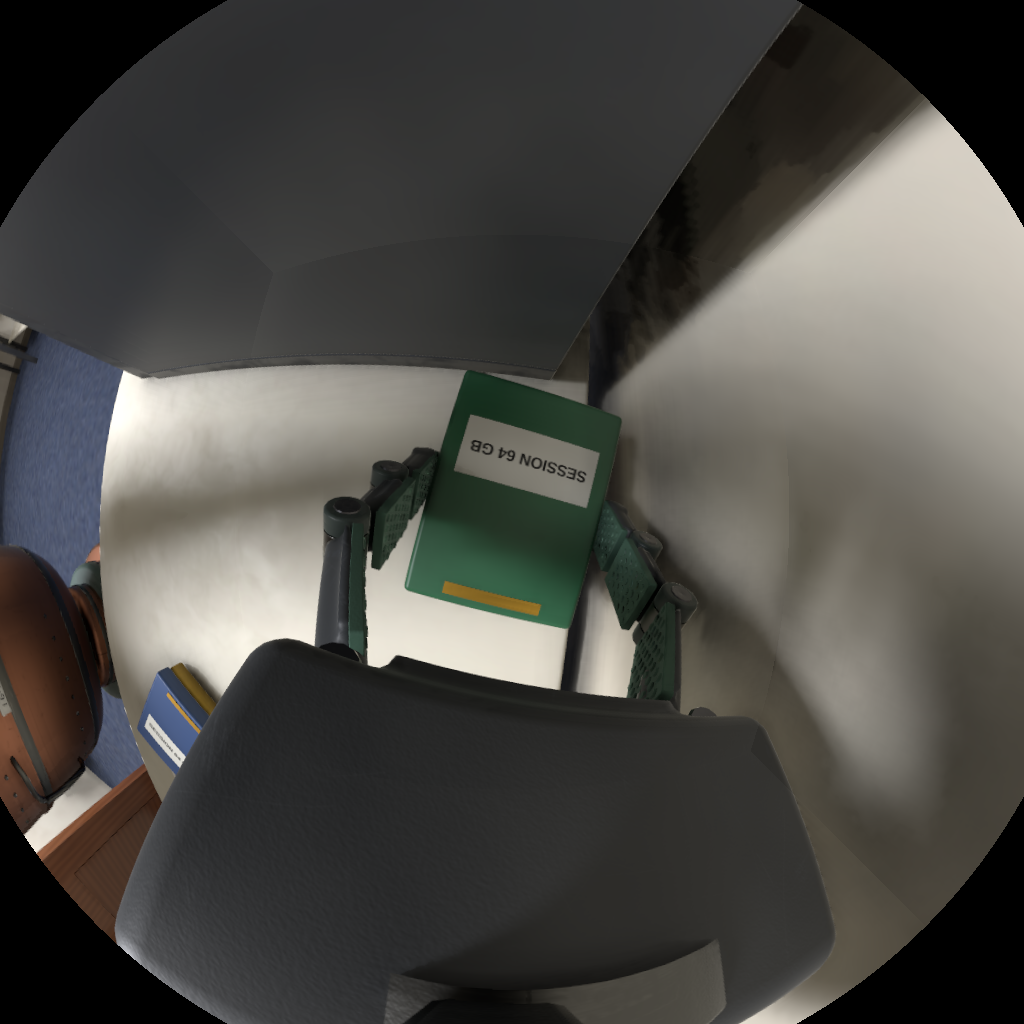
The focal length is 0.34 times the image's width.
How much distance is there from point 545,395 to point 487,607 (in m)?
0.11

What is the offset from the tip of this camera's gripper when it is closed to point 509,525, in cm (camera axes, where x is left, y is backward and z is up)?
(0.4, -0.5, -0.8)

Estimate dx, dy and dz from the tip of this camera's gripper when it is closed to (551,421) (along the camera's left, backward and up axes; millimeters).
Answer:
(-18, -8, 46)

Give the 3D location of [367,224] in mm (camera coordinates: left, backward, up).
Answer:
(53, -92, 106)

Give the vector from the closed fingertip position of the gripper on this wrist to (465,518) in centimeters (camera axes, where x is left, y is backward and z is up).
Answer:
(2.5, -0.2, -0.4)

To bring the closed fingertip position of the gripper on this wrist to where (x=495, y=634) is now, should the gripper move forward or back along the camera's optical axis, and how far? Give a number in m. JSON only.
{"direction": "forward", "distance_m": 0.069}

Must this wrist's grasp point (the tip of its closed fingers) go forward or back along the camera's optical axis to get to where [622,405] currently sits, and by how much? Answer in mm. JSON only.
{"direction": "forward", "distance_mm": 64}

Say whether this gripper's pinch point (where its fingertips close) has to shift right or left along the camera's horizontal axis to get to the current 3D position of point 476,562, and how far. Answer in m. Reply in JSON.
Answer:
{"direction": "left", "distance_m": 0.020}

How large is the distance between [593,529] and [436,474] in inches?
3.34

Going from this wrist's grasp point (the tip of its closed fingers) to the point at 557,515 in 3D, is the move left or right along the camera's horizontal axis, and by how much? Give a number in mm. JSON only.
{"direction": "right", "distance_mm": 20}

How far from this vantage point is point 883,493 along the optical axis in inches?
2.07

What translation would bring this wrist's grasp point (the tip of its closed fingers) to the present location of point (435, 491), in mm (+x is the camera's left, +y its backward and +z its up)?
(40, -1, 9)

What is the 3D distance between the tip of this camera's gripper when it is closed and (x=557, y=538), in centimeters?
2.6

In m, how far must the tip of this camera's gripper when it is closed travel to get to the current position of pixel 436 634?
0.12

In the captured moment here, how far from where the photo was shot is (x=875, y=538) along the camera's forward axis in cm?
5.4

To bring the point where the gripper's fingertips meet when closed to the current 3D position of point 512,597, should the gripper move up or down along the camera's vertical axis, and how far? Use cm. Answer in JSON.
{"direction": "down", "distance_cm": 4.4}

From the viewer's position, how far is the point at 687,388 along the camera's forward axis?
152mm

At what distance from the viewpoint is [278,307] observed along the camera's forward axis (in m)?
0.14

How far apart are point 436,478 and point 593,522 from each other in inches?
3.27

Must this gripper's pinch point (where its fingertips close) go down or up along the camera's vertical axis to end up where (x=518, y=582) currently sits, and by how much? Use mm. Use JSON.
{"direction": "down", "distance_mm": 37}
